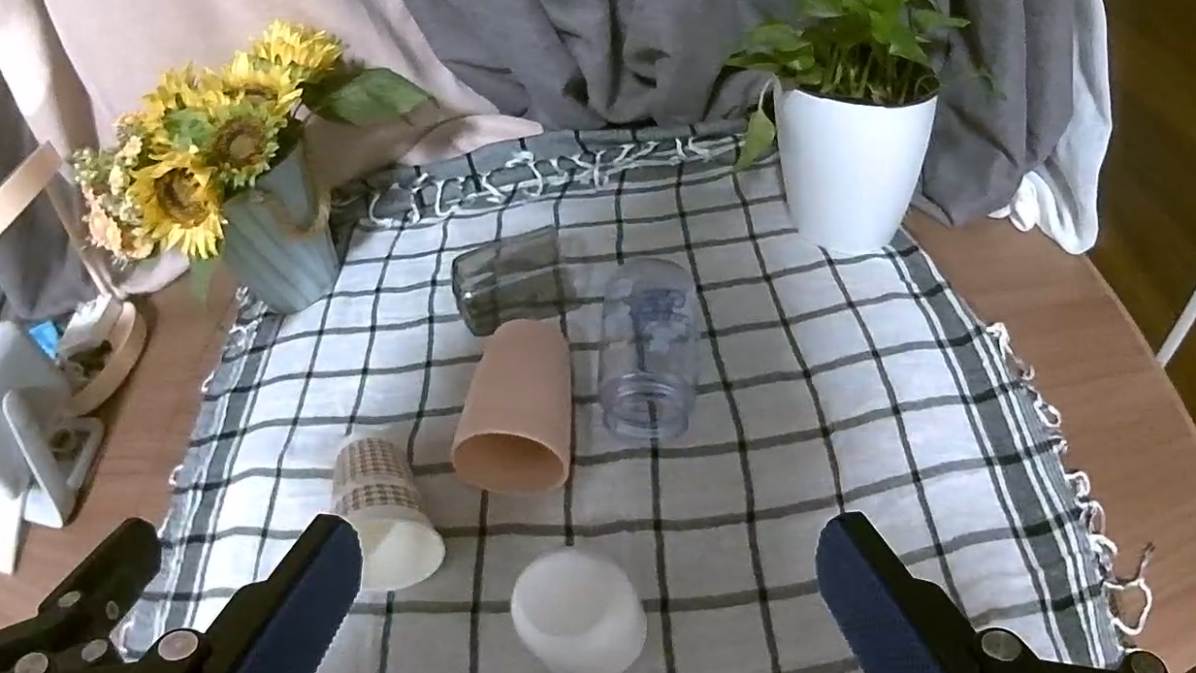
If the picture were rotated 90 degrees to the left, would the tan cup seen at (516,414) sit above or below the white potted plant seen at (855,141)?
Below

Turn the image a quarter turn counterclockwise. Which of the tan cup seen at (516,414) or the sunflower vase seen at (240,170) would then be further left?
The sunflower vase

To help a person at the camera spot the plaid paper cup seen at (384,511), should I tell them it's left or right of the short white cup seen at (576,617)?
Left

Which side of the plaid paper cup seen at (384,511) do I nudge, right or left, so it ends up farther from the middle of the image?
Right

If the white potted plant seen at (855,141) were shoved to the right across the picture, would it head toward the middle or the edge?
The edge

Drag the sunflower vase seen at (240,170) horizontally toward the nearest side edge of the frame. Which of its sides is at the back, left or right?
Right

